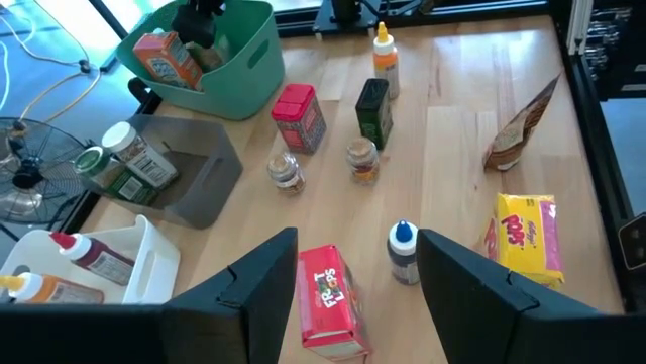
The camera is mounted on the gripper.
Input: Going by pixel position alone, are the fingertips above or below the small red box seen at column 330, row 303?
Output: Above.
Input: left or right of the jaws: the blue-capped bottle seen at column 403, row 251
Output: right
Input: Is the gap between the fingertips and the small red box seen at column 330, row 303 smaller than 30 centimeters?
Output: Yes.
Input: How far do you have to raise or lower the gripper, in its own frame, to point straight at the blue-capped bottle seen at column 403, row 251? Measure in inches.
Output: 3.9 down
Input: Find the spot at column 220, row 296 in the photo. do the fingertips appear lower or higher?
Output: Higher.
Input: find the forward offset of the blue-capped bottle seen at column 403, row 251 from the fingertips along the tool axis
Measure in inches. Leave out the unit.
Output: 6.1
